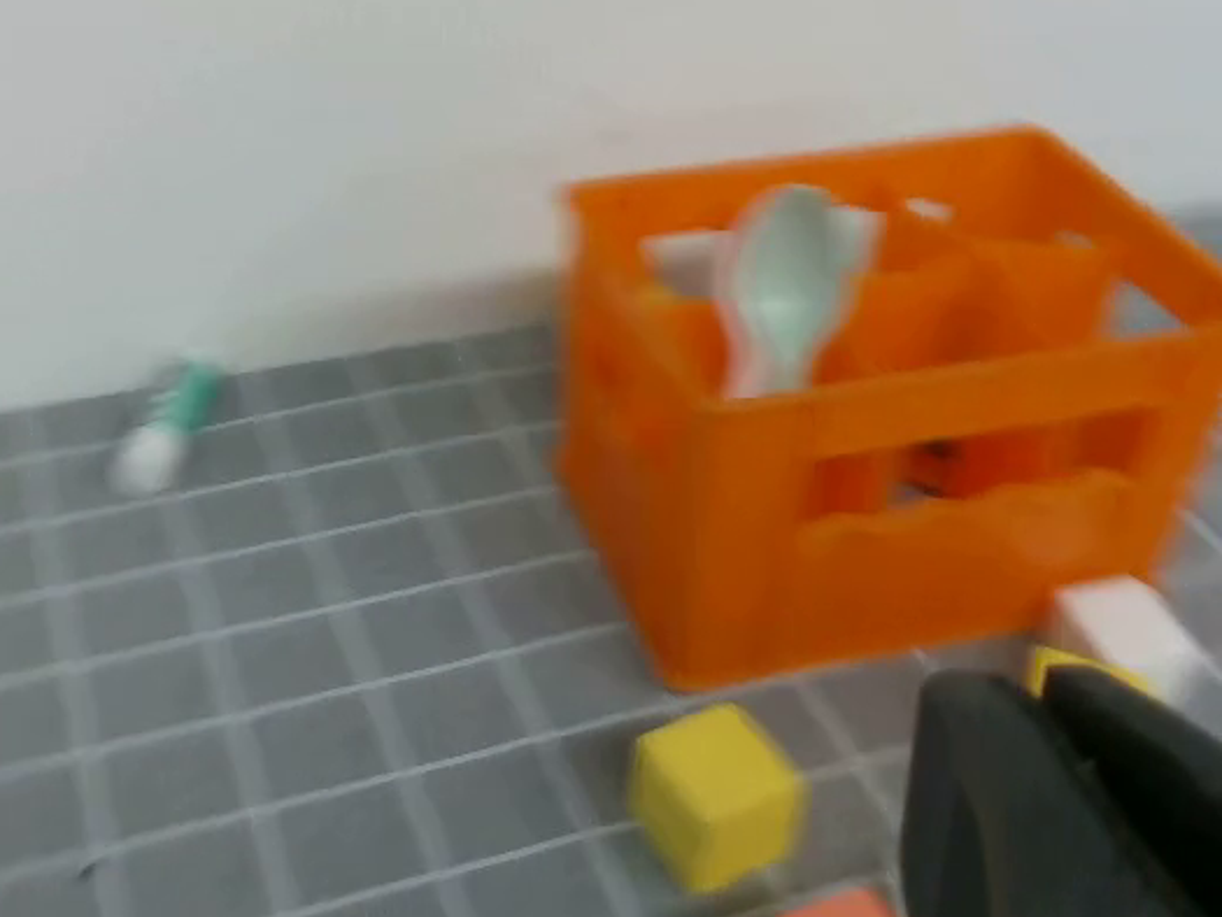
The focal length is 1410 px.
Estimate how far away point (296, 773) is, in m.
0.443
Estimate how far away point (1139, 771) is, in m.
0.093
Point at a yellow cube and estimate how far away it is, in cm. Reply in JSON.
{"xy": [713, 794], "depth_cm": 40.9}
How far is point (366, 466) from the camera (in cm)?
56.6
